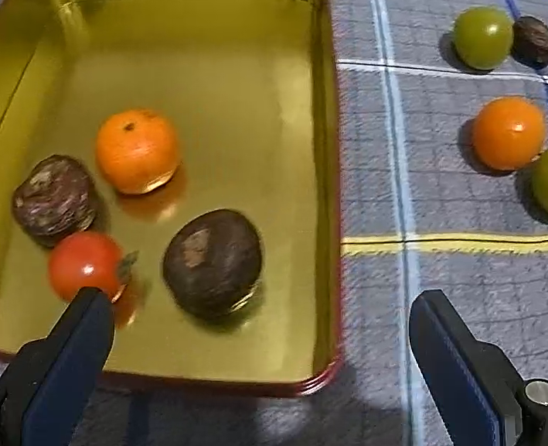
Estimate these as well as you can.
the spot at pixel [103, 287] or the spot at pixel [30, 416] farther away ... the spot at pixel [103, 287]
3D distance between the spot at pixel [182, 305] and the spot at pixel [39, 117] ... 5.2 in
camera range to the spot at pixel [456, 31] ... 9.4 in
closest to lens, the spot at pixel [167, 248] or the spot at pixel [39, 117] ... the spot at pixel [167, 248]
estimated depth of the spot at pixel [182, 305] ... 7.4 in
